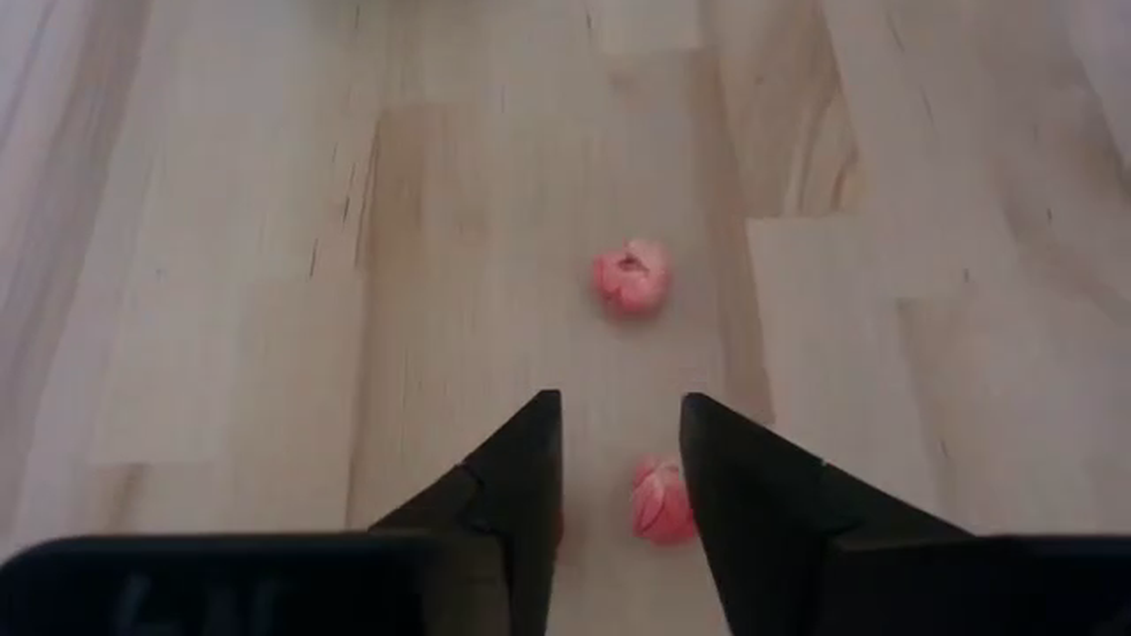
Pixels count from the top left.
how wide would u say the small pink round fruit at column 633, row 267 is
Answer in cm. 2.5
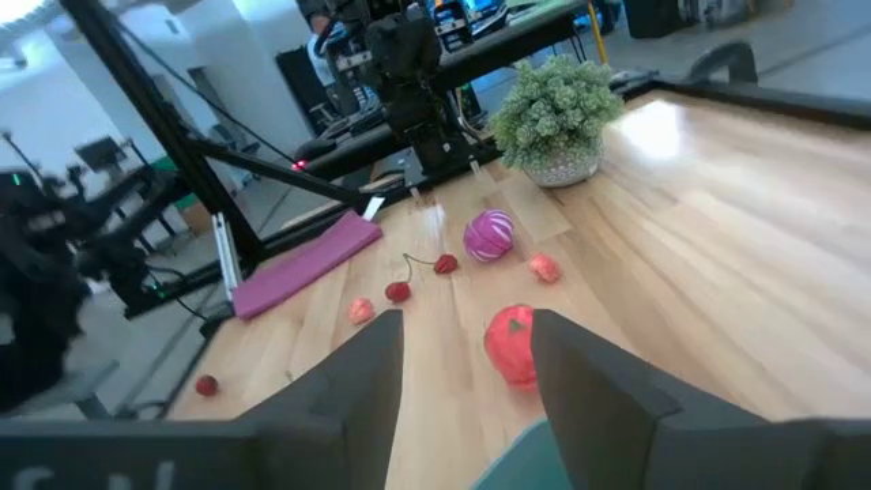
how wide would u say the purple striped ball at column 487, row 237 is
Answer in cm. 4.9
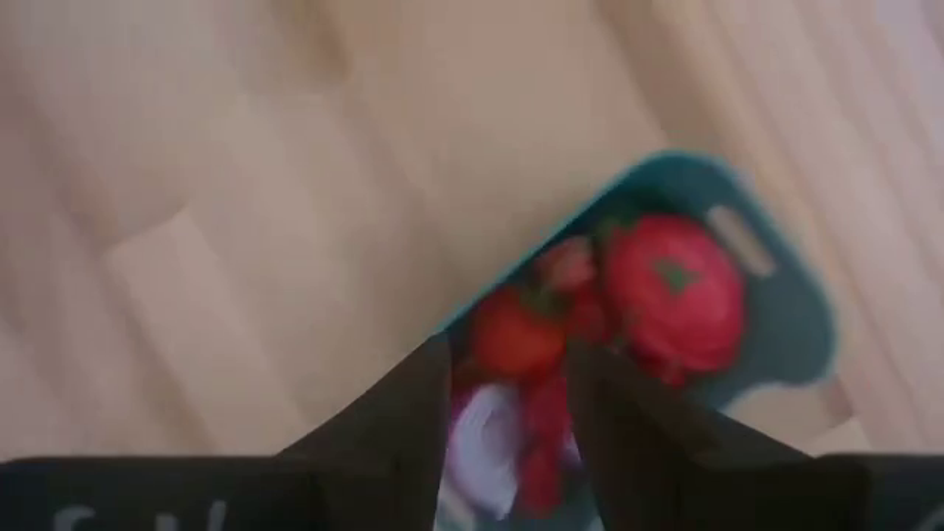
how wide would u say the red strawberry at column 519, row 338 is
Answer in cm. 3.6
